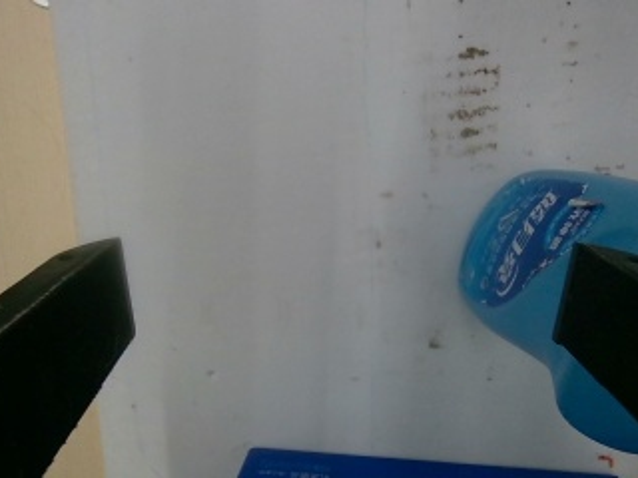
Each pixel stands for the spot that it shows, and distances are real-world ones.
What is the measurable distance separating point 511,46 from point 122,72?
24.1cm

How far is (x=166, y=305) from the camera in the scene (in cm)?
30.1

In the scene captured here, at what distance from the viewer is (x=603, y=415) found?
0.135m

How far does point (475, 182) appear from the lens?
26.8 centimetres

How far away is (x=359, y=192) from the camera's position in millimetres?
276

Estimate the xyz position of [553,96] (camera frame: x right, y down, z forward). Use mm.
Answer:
(136, -83, 257)

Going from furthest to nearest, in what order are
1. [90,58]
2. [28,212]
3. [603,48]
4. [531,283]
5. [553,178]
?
[28,212]
[90,58]
[603,48]
[553,178]
[531,283]

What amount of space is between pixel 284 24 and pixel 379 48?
0.060 m

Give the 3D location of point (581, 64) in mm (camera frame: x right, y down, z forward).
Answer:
(149, -100, 253)

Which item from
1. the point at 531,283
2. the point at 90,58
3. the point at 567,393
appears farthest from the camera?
the point at 90,58

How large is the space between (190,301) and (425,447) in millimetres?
191

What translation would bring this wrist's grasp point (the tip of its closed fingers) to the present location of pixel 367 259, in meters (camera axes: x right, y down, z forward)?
(0.027, 0.006, 0.169)

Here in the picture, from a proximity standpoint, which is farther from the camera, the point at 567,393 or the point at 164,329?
the point at 164,329

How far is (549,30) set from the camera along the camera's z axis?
251 millimetres

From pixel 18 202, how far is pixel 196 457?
9.35 inches

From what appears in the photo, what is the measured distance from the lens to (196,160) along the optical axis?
11.09 inches

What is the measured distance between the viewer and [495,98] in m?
0.260

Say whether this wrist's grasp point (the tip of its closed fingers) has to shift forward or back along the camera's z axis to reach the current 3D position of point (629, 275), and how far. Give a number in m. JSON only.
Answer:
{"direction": "back", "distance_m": 0.037}

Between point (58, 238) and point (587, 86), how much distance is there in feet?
1.216

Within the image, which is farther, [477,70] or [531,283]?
[477,70]

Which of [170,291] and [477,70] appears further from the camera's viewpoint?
[170,291]

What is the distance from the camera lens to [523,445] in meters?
0.293

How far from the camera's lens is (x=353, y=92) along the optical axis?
0.266 metres

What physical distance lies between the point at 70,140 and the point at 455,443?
0.335 metres

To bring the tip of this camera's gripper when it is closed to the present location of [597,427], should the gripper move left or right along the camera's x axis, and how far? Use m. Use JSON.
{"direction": "right", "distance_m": 0.081}

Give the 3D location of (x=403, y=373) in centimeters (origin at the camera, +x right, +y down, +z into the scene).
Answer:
(5.6, 9.0, 29.3)

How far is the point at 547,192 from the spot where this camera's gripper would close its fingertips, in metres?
0.134
